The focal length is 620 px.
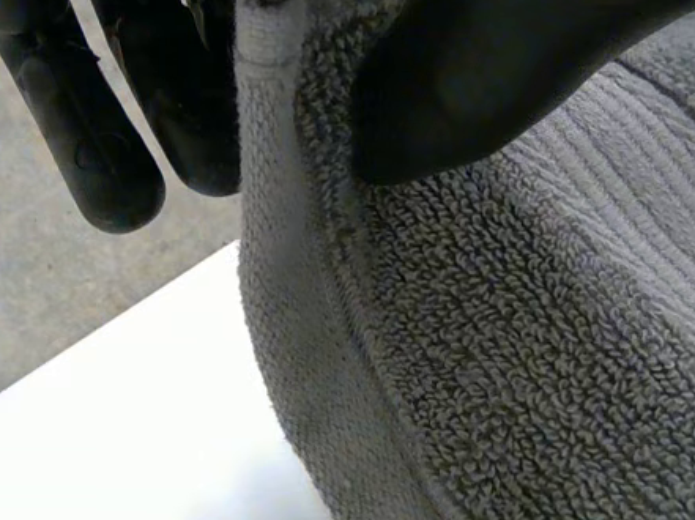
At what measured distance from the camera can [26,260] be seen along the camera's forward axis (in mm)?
496

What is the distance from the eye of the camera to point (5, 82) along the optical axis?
0.463 meters

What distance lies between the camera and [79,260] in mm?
513

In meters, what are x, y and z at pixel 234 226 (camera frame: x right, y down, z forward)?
(-0.104, -0.031, 0.560)

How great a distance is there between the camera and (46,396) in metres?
0.445

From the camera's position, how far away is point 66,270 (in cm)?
51.1

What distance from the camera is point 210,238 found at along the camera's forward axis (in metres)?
0.552

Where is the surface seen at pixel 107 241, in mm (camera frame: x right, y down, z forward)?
(-206, -15, 519)

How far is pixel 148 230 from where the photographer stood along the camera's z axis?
531 mm

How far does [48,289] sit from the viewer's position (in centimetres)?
50.8

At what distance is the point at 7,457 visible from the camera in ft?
1.259

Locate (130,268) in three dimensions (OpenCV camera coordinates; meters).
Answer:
(-0.191, 0.008, 0.531)
